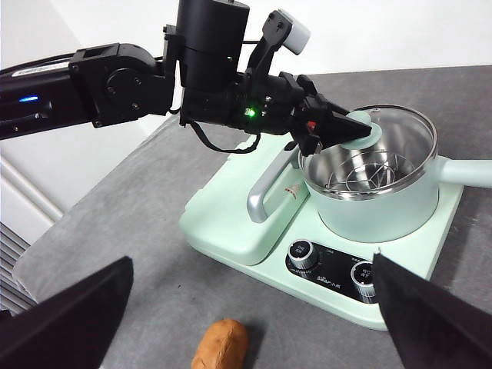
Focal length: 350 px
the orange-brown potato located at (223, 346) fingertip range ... 13 inches.
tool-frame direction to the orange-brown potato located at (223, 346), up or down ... Down.
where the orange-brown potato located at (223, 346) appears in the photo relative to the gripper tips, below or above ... Below.
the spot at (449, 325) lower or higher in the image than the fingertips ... Lower.
